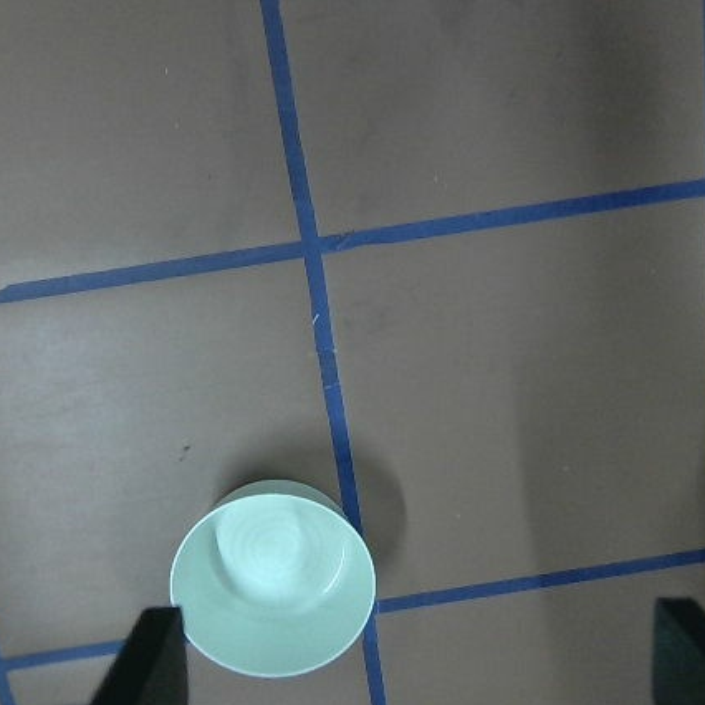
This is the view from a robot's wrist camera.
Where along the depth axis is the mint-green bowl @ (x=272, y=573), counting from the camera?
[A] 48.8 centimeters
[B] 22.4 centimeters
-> A
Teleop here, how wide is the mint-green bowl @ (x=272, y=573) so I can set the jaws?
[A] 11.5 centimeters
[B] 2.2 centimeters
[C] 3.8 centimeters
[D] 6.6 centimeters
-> A
